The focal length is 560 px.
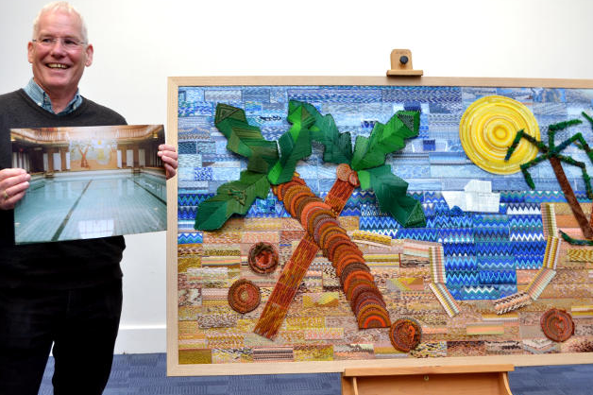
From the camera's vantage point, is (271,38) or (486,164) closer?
(486,164)

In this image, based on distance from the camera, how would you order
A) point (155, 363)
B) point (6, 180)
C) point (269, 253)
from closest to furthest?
1. point (6, 180)
2. point (269, 253)
3. point (155, 363)

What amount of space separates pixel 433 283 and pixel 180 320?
80 cm

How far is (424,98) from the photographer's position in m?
1.87

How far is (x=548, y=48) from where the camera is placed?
3.53m

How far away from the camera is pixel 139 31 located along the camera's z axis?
10.9ft

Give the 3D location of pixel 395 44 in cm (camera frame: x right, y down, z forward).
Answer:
(61, -94, 345)

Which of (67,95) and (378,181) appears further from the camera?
(378,181)

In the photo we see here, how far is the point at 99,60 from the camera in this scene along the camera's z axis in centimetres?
330

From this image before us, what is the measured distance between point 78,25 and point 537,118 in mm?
1460

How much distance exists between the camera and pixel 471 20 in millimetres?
3481

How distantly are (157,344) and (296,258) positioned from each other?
1.85m

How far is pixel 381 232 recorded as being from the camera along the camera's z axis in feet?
5.82

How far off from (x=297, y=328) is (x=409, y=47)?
225 cm

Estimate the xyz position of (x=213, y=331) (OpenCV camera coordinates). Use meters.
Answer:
(-0.25, 0.41, 1.70)

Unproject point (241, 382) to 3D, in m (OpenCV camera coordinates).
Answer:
(-0.27, 0.91, 2.76)

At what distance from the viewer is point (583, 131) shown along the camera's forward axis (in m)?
1.92

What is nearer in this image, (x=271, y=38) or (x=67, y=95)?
(x=67, y=95)

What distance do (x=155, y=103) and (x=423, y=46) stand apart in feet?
5.46

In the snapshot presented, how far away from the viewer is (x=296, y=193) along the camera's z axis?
1760mm

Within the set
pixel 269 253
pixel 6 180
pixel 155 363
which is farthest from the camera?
pixel 155 363

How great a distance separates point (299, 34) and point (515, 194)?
194 cm

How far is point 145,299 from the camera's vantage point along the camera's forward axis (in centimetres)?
329
